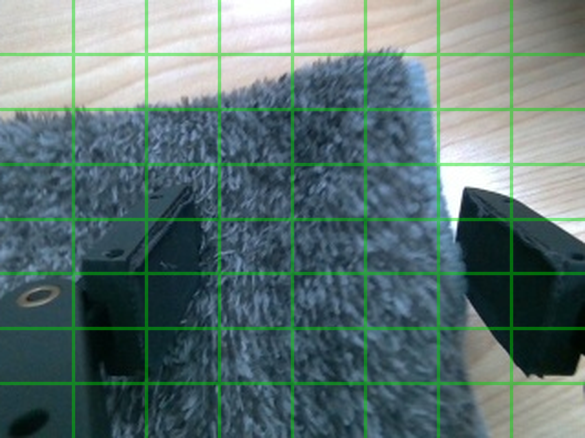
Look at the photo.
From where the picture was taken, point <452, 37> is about 15.0 centimeters away.
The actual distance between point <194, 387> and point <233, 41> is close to 12.1 centimeters.
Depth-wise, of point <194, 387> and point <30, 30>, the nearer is point <194, 387>.
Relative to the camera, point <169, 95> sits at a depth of 13.7 centimeters.
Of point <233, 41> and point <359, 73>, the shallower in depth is point <359, 73>.
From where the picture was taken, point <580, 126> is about 13.2 centimeters away.
